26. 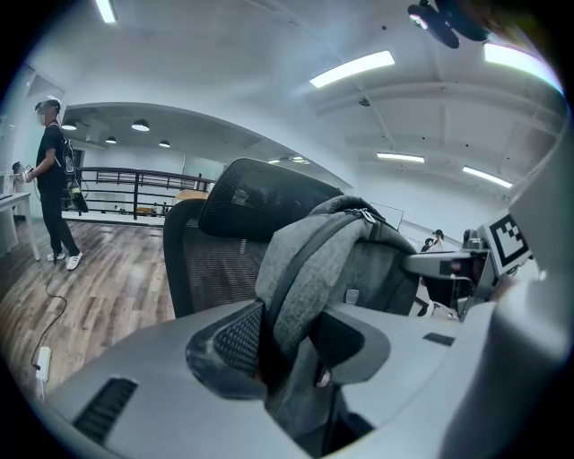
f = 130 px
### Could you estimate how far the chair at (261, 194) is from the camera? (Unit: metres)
Approx. 0.3m.

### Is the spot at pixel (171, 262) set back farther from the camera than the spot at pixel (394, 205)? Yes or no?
No.

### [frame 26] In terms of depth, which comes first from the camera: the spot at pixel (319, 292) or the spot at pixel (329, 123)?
The spot at pixel (319, 292).

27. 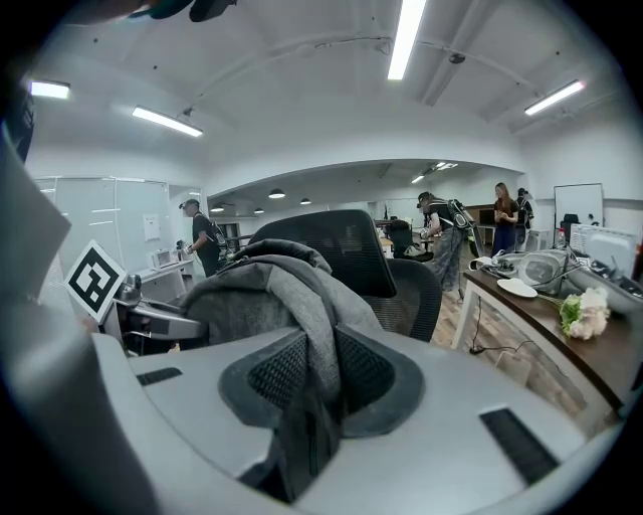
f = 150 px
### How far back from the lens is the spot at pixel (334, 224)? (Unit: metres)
Approx. 0.3m.

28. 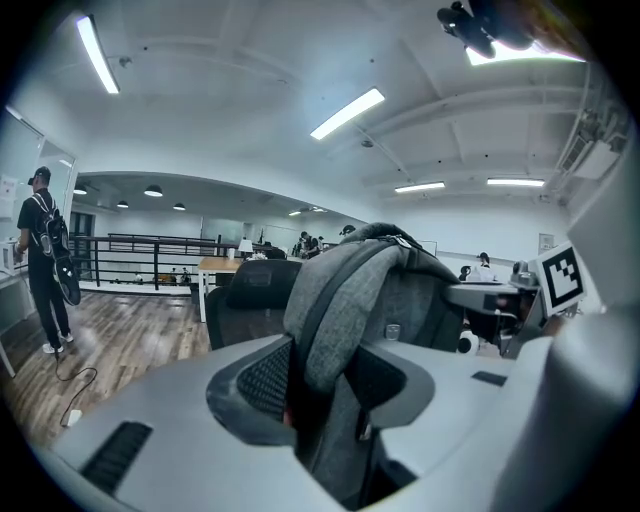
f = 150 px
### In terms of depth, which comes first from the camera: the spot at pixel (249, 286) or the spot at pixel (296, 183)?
The spot at pixel (249, 286).

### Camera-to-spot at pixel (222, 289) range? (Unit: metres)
Approx. 0.5m.

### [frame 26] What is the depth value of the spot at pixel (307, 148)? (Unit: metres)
Approx. 3.4m.

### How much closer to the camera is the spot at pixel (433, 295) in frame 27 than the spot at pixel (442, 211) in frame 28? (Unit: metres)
3.6m.

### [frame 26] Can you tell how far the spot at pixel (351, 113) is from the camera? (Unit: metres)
Approx. 2.7m.

